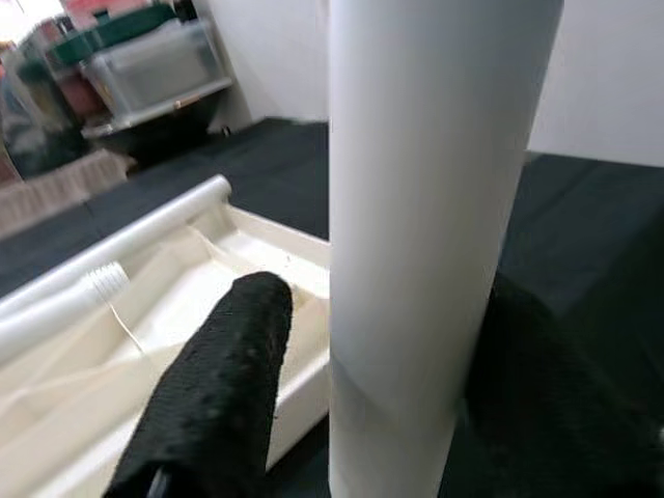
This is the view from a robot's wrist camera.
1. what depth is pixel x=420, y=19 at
2.1 inches
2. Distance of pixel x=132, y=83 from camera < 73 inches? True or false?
True
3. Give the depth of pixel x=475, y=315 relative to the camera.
2.9 inches
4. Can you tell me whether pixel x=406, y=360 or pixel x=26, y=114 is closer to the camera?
Pixel x=406, y=360
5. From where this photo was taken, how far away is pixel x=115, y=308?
14.0 inches
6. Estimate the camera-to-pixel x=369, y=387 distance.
3.1 inches
